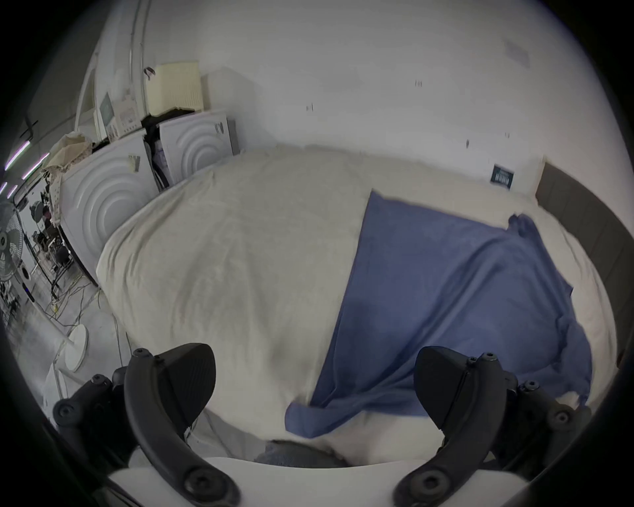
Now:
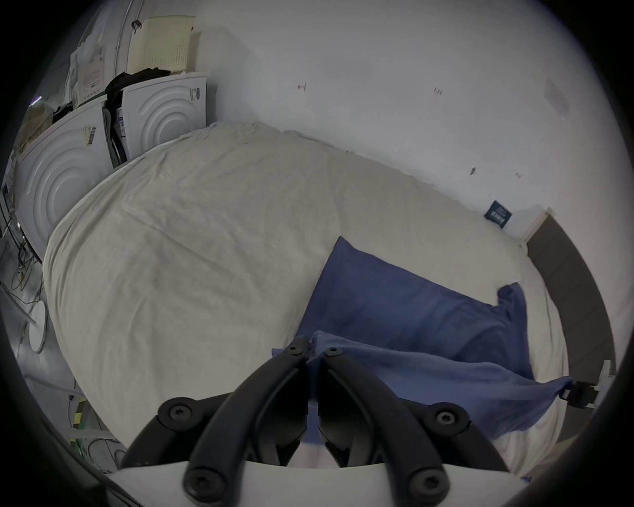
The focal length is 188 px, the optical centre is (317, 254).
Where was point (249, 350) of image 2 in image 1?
[330, 250]
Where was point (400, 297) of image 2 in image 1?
[425, 219]
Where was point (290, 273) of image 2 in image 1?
[345, 212]
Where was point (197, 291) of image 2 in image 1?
[281, 228]
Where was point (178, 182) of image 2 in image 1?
[237, 183]
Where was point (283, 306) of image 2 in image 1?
[346, 227]
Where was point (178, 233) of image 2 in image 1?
[254, 205]
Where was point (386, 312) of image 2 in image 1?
[417, 226]
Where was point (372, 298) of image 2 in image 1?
[405, 219]
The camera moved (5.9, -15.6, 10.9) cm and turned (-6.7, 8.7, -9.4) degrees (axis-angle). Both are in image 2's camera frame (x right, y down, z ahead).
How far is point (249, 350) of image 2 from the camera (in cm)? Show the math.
Match in image 1: (330, 250)
Lens distortion: too large to triangulate
Depth ≈ 19.4 cm
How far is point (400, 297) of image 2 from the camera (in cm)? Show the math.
Match in image 1: (425, 219)
Lens distortion: too large to triangulate
Depth ≈ 28.0 cm
